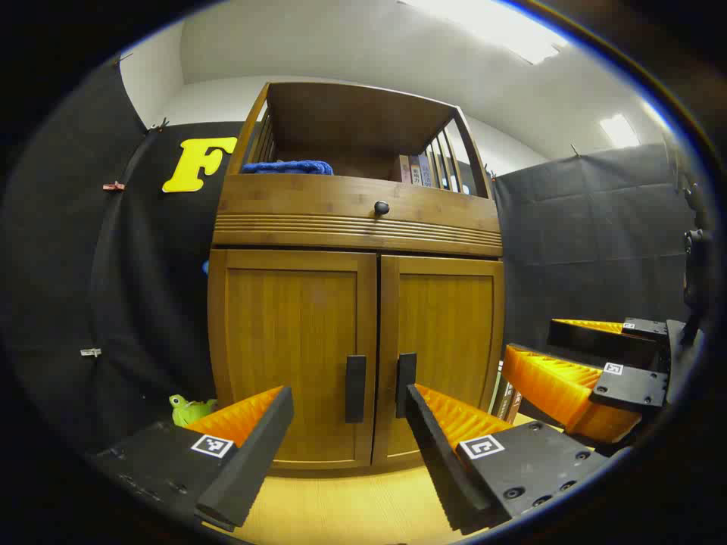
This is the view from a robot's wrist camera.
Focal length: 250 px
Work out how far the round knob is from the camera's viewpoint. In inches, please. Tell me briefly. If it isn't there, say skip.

About 16.1 inches.

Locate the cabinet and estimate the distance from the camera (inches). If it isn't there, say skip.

359,303, 15.6 inches

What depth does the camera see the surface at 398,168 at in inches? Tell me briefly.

Close to 30.4 inches.

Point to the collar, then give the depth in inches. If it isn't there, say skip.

skip

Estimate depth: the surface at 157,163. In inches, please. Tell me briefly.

Estimated at 26.3 inches.

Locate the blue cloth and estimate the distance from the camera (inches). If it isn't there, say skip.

287,167, 17.2 inches

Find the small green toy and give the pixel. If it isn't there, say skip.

188,410

